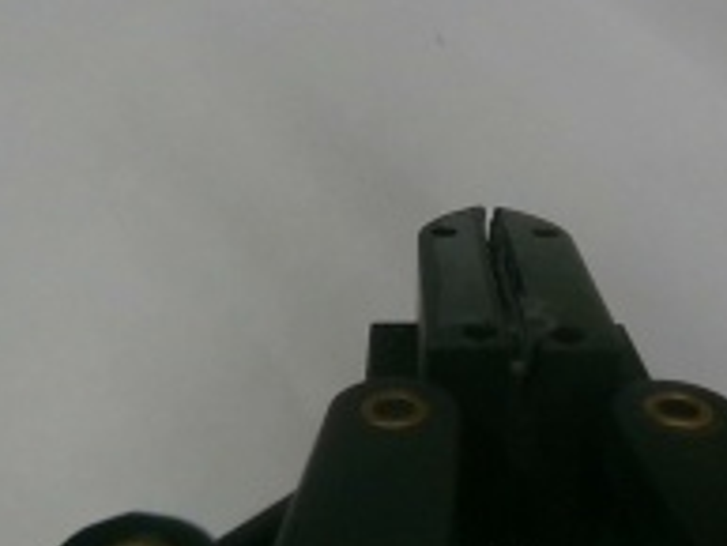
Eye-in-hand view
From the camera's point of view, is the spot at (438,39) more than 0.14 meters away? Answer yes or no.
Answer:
Yes.
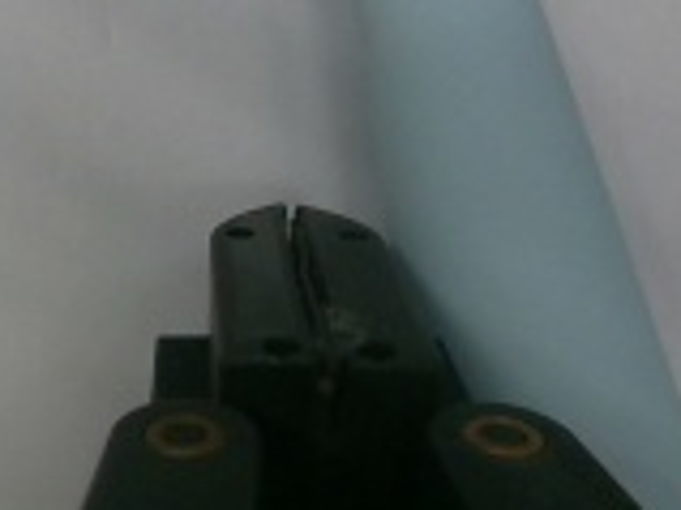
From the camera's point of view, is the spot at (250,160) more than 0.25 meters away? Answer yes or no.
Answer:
No.
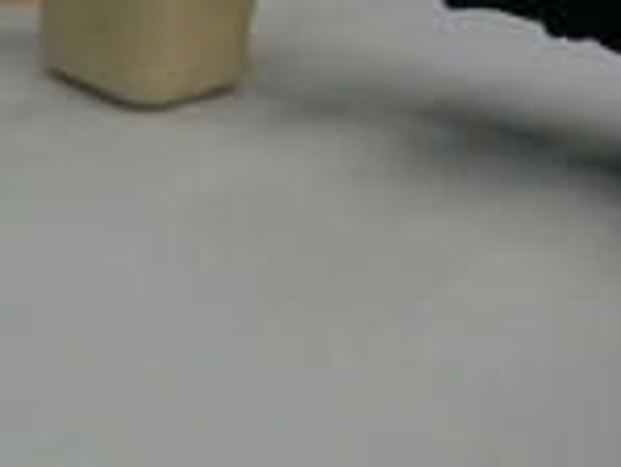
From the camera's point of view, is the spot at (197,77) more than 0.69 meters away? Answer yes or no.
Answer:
No.
